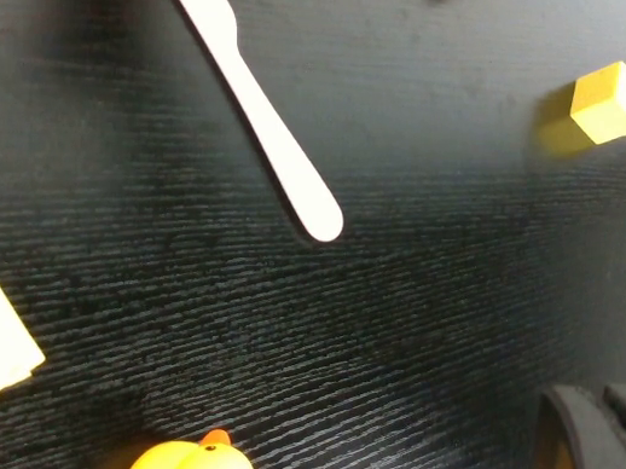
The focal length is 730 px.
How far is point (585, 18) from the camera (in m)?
0.610
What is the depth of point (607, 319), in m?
0.503
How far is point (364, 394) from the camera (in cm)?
35.4
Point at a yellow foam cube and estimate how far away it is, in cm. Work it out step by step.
Location: (608, 110)
Edges: (595, 71), (622, 136)
Size in the image = √((622 - 595)² + (136 - 71)²) = 70 px
True size ≈ 5.4 cm
Distance from the camera = focal length × true size / size in the image = 730 × 5.4 / 70 = 56.3 cm
